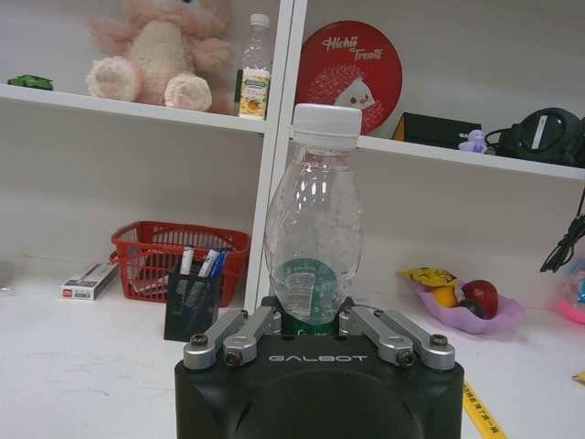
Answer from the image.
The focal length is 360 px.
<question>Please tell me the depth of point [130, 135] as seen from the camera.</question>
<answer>It's about 0.751 m away.</answer>
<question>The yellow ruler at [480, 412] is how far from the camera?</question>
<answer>I'd estimate 0.464 m.</answer>
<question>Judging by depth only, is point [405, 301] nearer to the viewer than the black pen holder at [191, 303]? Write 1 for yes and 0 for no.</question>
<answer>0</answer>
